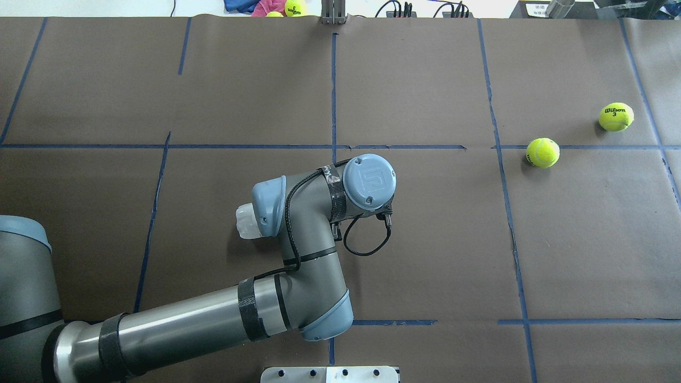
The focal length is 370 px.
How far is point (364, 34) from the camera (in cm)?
102.3
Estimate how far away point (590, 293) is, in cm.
78.5
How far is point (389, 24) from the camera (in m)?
1.030
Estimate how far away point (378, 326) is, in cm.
75.7
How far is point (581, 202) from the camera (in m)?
0.854
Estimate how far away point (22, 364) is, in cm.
42.1
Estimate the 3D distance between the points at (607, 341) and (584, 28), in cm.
81.5
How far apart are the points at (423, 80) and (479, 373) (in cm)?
69.2
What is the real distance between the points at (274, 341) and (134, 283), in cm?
32.2
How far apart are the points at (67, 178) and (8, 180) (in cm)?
13.6
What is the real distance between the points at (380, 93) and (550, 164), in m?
0.435
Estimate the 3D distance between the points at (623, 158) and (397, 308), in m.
0.661
